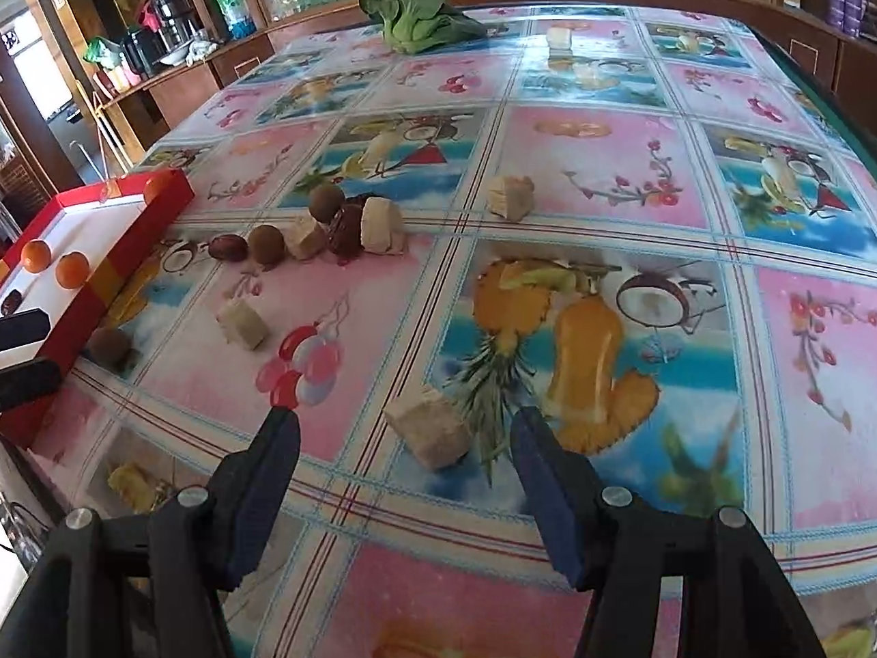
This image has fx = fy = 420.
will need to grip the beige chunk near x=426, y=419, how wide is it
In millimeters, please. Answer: 19
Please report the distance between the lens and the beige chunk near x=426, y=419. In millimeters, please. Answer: 127
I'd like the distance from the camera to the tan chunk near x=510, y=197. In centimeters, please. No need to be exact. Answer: 20
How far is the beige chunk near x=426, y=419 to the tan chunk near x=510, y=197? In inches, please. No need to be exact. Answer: 5
